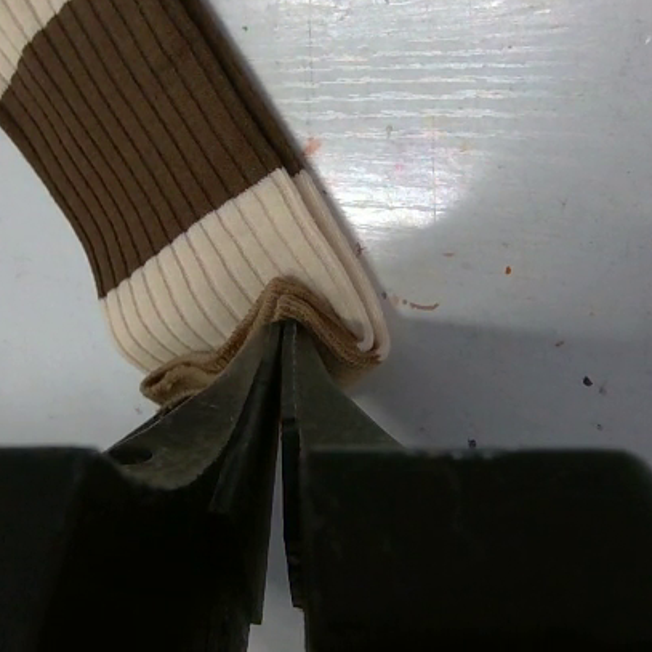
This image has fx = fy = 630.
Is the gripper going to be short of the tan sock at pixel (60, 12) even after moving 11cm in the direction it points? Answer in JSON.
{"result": false}
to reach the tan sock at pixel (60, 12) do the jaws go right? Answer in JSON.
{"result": false}
